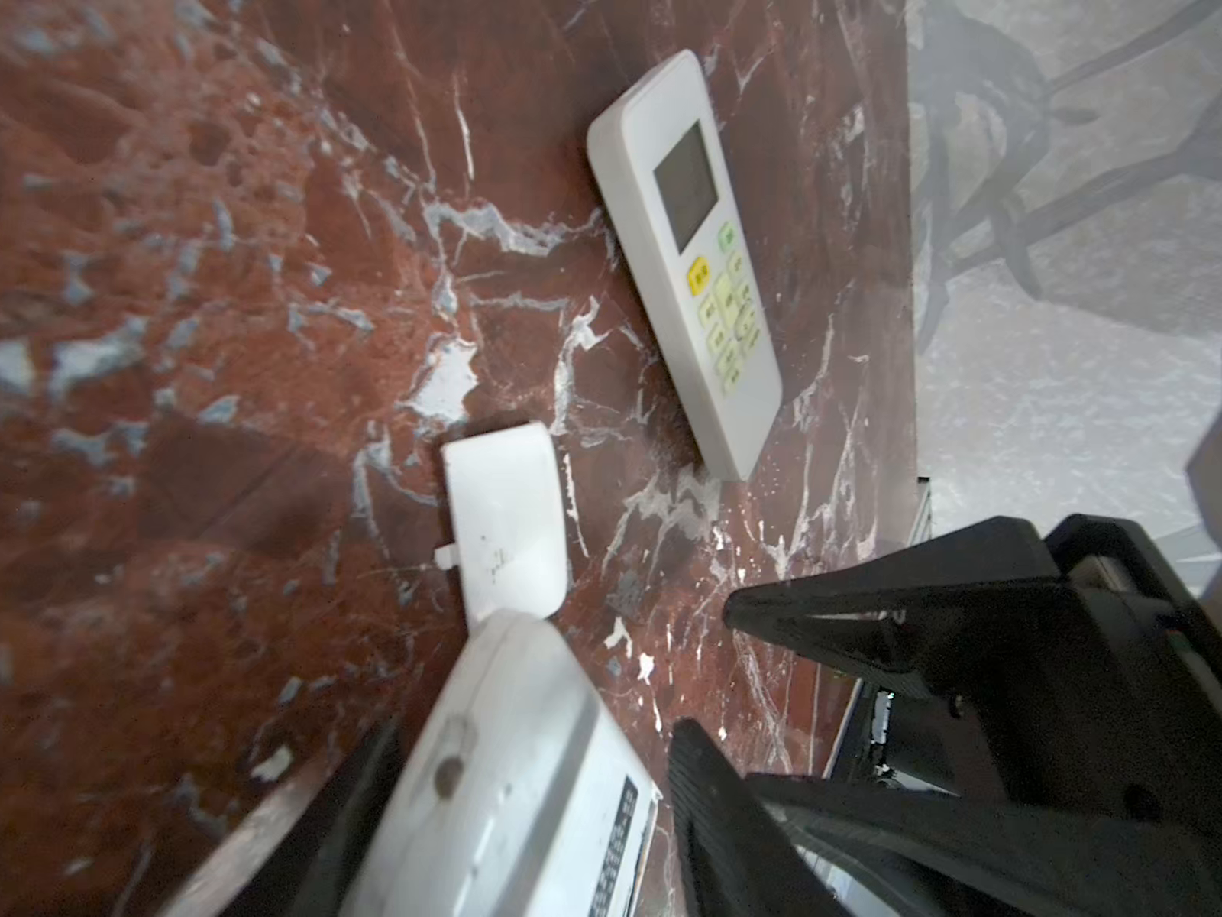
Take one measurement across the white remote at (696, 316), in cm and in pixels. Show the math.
Physical span ~ 12.7 cm
Edge pixels: (637, 83), (739, 480)
Span in the image = sqrt((739 - 637)**2 + (480 - 83)**2) = 410 px
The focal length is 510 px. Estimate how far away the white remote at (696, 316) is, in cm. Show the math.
Distance from the camera = focal length * physical span / span in the image = 510 * 12.7 / 410 = 15.8 cm
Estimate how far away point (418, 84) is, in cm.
11.0
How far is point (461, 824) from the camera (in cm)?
7.3
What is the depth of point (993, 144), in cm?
47.4
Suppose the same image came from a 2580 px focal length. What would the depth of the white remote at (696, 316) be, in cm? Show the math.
Distance from the camera = focal length * physical span / span in the image = 2580 * 12.7 / 410 = 79.9 cm
